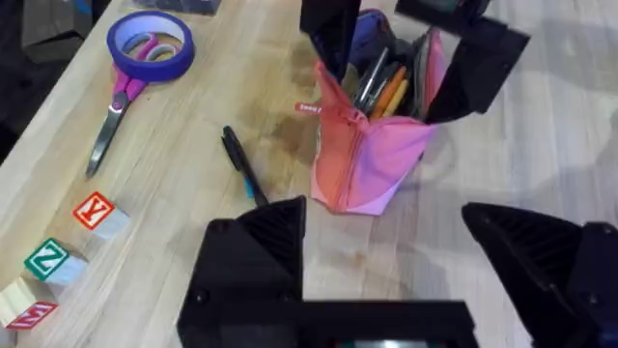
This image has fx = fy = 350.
Width-wise, the small wooden letter block near (101, 217) comes in at 4.0 centimetres.
The small wooden letter block near (101, 217) sits 32.6 centimetres from the camera.
The pink-handled scissors lies at roughly 42.0 centimetres from the camera.
